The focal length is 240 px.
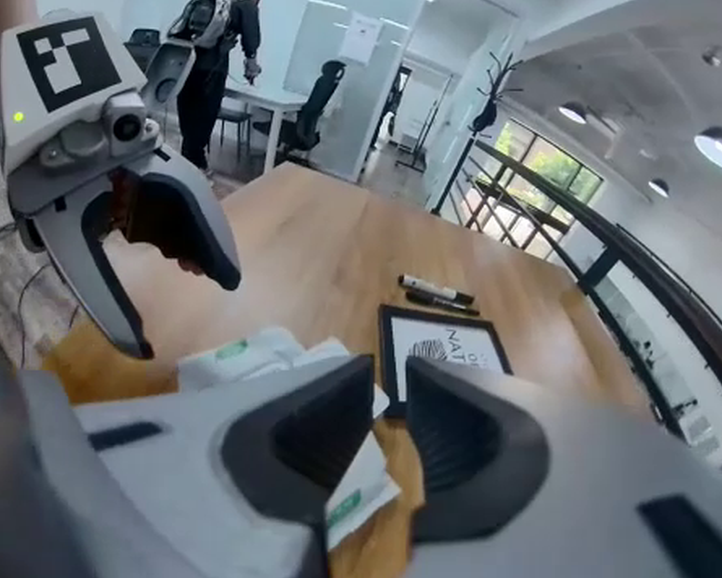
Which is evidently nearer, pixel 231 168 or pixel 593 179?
pixel 231 168

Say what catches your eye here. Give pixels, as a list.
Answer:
- pack [352, 496]

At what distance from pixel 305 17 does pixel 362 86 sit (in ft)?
3.259

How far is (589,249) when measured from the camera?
503.2cm

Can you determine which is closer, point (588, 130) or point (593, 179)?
point (588, 130)

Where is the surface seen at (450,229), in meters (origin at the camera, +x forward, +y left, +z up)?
(0.622, -0.242, 0.157)

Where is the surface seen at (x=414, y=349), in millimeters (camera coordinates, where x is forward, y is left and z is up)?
(318, -68, -81)

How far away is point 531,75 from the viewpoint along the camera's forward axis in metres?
2.908

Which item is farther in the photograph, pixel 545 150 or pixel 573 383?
pixel 545 150

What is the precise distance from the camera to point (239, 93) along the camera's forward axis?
4.661ft

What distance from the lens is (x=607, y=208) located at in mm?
4428

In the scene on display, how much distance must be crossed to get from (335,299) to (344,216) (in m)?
0.235

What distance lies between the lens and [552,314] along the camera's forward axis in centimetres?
47.4

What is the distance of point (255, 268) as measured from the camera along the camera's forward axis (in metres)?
0.354

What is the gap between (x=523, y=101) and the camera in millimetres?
3321

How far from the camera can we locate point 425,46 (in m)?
2.661

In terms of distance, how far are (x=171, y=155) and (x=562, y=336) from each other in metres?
0.660

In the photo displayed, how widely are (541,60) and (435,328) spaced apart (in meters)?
5.896
